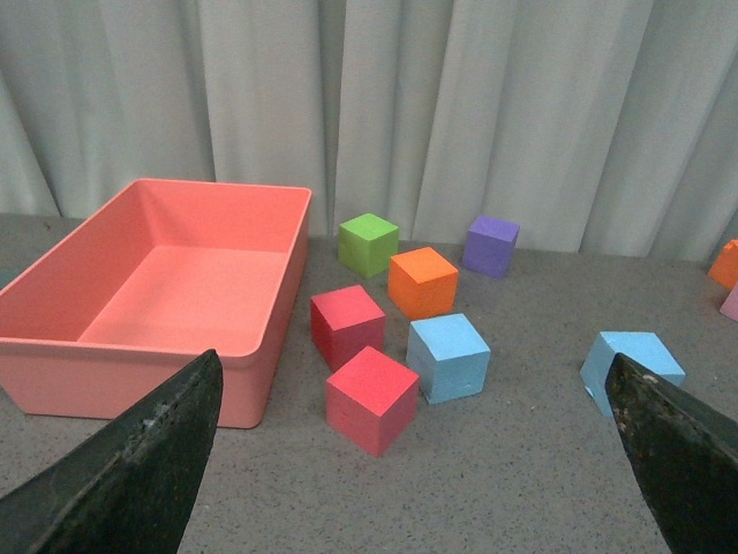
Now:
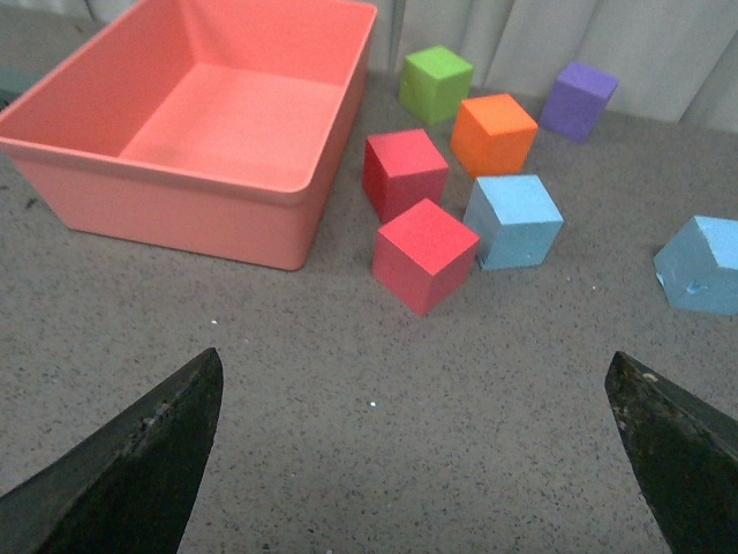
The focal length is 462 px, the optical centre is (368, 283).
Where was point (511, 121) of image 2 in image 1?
[435, 270]
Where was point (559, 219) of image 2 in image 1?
[487, 350]
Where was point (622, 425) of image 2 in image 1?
on the gripper
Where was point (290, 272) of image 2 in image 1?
[248, 430]
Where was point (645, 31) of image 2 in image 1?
[531, 188]
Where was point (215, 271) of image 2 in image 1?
hidden
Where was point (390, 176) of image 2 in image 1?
[334, 329]
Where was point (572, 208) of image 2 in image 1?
[502, 336]
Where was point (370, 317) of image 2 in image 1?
[328, 466]
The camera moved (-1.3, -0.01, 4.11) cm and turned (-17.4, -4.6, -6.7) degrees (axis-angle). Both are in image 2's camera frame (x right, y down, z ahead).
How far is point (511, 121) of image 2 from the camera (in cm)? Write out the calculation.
In image 1: (435, 270)
Lens distortion: small
Corrected for the turn = (435, 270) rotated by (17.4, 4.6, 6.7) degrees = (488, 134)
Parallax in x = 488 - 511 = -23 px
Pixels from centre = 488 - 368 = 120 px
Depth = (focal length · move right - pixels from centre · move ahead) / parallax = (462 · (-1.3) - 120 · 4.11) / (-23) = (-600.6 - 493.2) / (-23) = -1093.8 / (-23) = 47.6 cm
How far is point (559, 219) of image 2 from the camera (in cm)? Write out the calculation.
In image 1: (487, 350)
Lens distortion: small
Corrected for the turn = (487, 350) rotated by (17.4, 4.6, 6.7) degrees = (527, 225)
Parallax in x = 527 - 559 = -32 px
Pixels from centre = 527 - 368 = 159 px
Depth = (focal length · move right - pixels from centre · move ahead) / parallax = (462 · (-1.3) - 159 · 4.11) / (-32) = (-600.6 - 653.49) / (-32) = -1254.09 / (-32) = 39.2 cm
